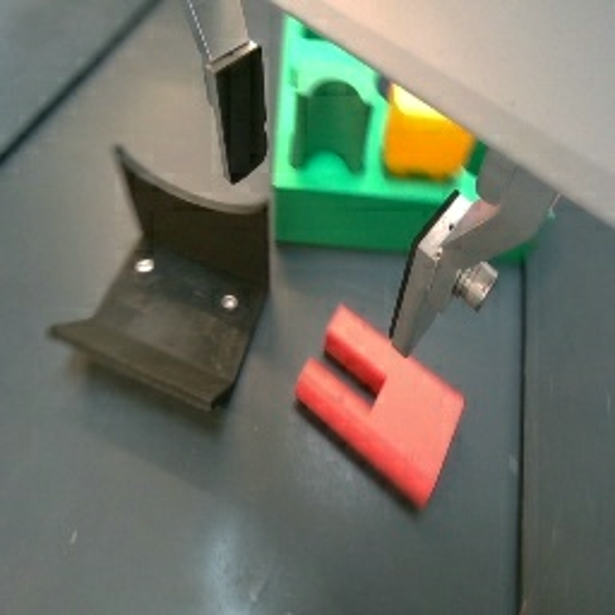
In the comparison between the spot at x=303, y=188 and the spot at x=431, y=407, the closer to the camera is the spot at x=431, y=407.
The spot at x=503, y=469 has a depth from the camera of 26.1 cm.
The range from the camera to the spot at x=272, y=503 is 24.3 cm.
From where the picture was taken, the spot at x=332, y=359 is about 29.1 cm away.
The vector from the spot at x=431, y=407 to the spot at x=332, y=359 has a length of 7.7 cm.
